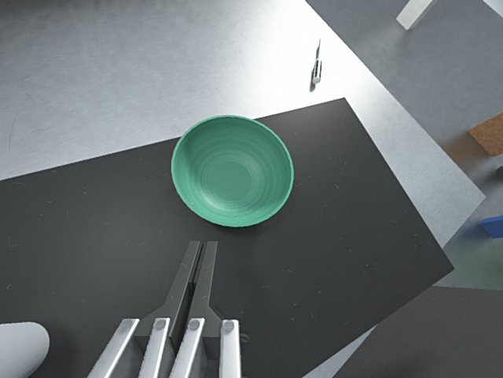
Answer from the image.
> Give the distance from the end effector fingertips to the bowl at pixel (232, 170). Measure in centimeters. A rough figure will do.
20 cm
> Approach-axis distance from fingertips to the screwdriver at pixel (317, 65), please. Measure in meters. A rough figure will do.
0.40 m
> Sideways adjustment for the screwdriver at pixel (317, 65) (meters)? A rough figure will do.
right by 0.16 m
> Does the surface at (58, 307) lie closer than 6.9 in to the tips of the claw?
nope
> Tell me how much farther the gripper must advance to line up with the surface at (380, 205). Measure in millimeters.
203 mm
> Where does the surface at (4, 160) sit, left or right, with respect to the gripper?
left
